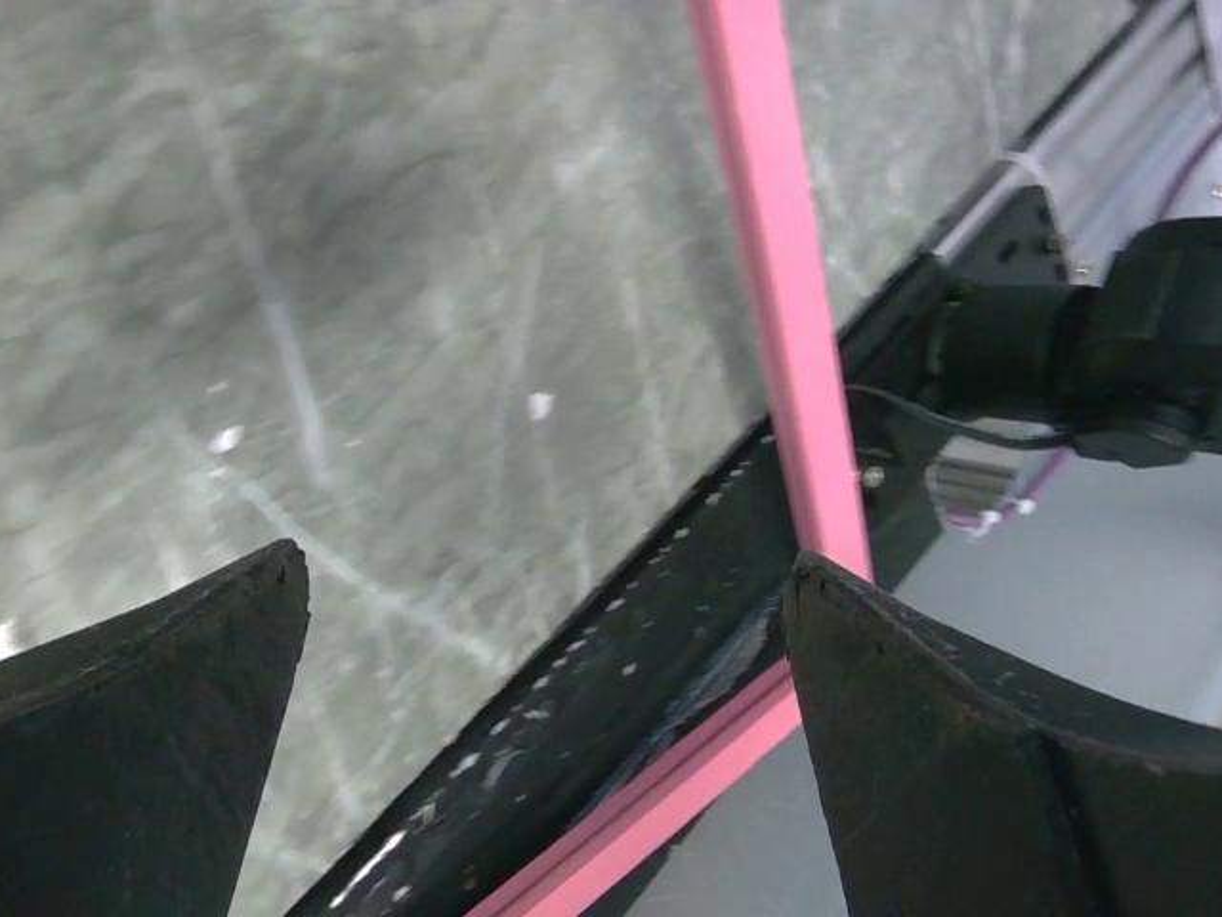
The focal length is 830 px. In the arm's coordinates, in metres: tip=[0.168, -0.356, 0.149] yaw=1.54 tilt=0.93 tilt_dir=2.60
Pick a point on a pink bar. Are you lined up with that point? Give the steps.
Pink bar: pixel (661, 801)
Where the gripper would land if it went straight down: (325, 476)
Offset right in the image ≈ 0.115 m
Offset up in the image ≈ -0.127 m
Image right, in the arm's axes = (cos(yaw), sin(yaw)) = (cos(1.54), sin(1.54)) = (0.031, 1.000)
Image up, in the arm's axes = (-sin(yaw), cos(yaw)) = (-1.000, 0.031)
Move = offset right · image right + offset up · image up = 0.115 · (0.031, 1.000) + (-0.127) · (-1.000, 0.031) = (0.131, 0.111) m
New position = tip + move = (0.168, -0.356) + (0.131, 0.111) = (0.299, -0.245) m
Length of the move = √(0.131² + 0.111²) = 0.172 m
Lined up (within 0.02 m)? 0.172 ≥ 0.02, so no
